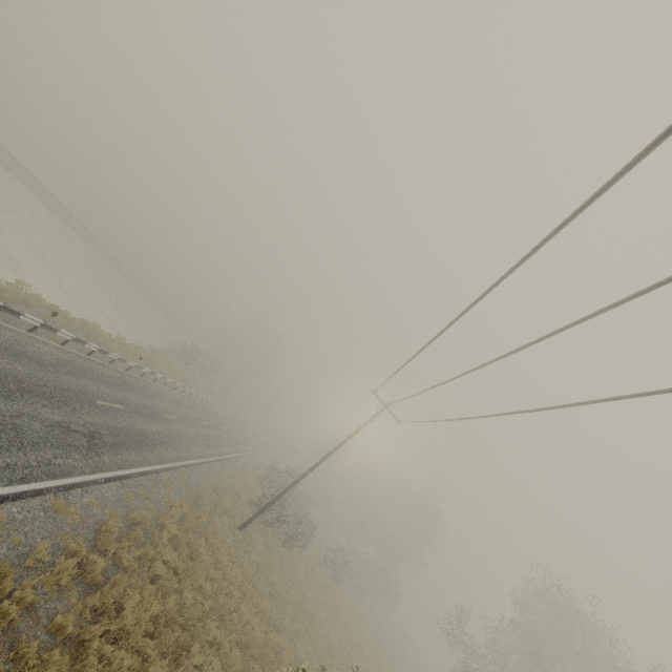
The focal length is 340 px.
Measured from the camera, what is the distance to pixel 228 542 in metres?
17.2

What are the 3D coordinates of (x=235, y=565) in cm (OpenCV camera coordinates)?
(-492, 1127, 1650)

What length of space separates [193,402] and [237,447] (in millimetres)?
7470

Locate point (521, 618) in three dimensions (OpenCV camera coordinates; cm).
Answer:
(1177, 1798, 2134)

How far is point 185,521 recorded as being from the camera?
587 inches

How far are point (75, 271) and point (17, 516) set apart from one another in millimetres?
30409

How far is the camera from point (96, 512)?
10.6 m

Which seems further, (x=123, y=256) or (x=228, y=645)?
(x=123, y=256)

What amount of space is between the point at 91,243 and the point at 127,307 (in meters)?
13.9

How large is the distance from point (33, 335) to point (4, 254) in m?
9.86

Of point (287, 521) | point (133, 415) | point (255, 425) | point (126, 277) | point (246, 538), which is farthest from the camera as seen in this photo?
point (255, 425)

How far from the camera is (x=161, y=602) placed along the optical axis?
33.1ft

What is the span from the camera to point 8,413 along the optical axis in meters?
9.84

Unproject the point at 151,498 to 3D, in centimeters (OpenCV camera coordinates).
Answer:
(-776, 683, 1415)

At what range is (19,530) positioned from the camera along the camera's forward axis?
7.93 metres

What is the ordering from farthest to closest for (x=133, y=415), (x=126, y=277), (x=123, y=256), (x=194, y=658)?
(x=123, y=256), (x=126, y=277), (x=133, y=415), (x=194, y=658)

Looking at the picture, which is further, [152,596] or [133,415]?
[133,415]

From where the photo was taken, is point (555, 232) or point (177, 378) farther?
point (177, 378)

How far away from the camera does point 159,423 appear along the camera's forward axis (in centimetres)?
2016
